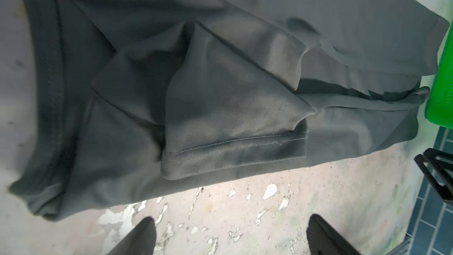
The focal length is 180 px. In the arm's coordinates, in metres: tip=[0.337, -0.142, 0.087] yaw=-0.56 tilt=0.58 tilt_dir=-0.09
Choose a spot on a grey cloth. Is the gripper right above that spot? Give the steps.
Grey cloth: pixel (227, 62)
Spot straight below the gripper: (195, 176)
Offset right in the picture: about 0.032 m
Offset up in the picture: about 0.079 m
Picture right, in the arm's axes = (cos(yaw), sin(yaw)) = (cos(-0.56), sin(-0.56)) = (0.847, -0.531)
Picture up, in the arm's axes = (-sin(yaw), cos(yaw)) = (0.531, 0.847)
Move = offset right * picture right + offset up * picture up = 0.032 * (0.847, -0.531) + 0.079 * (0.531, 0.847) = (0.069, 0.050) m
Goal = tip + move = (0.337, -0.142) + (0.069, 0.050) = (0.406, -0.092) m
Distance to move = sqrt(0.069^2 + 0.050^2) = 0.085 m
Lined up (within 0.02 m)? 0.085 >= 0.02, so no
